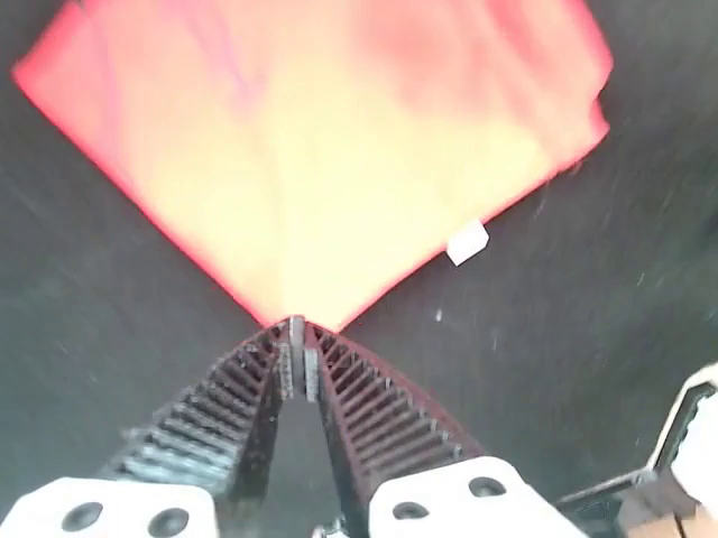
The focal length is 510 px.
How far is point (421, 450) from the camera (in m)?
0.086
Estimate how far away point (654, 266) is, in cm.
21.1
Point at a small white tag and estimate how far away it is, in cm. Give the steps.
Location: (469, 241)
Edge pixels: (447, 254), (485, 230)
Apparent size = √((485 - 447)² + (254 - 230)²) = 45 px
Actual size ≈ 1.8 cm
Distance from the camera = focal length × actual size / apparent size = 510 × 1.8 / 45 = 20.4 cm
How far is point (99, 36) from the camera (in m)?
0.193
